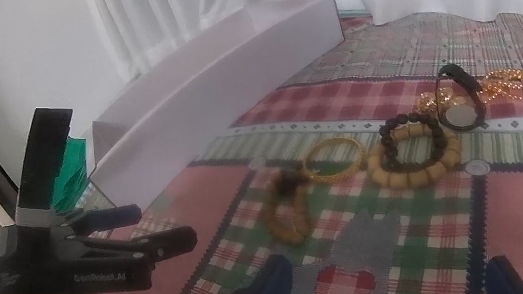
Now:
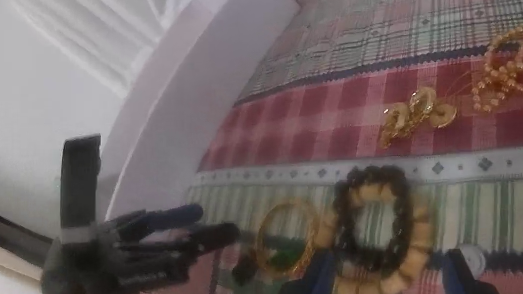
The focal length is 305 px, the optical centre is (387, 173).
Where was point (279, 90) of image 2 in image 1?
[328, 82]
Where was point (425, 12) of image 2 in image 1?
[443, 56]
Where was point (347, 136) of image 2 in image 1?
[388, 109]
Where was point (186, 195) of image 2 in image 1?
[213, 143]
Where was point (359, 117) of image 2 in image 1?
[398, 100]
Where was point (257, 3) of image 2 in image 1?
[320, 21]
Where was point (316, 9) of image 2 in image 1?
[358, 43]
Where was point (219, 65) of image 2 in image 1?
[281, 52]
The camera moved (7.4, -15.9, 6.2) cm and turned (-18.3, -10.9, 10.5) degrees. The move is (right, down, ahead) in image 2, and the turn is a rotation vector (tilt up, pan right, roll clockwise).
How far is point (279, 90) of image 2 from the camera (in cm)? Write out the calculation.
In image 1: (328, 82)
Lens distortion: too large to triangulate
Estimated depth ≈ 31.4 cm
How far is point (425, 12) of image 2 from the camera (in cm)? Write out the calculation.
In image 1: (443, 56)
Lens distortion: too large to triangulate
Estimated depth ≈ 26.6 cm
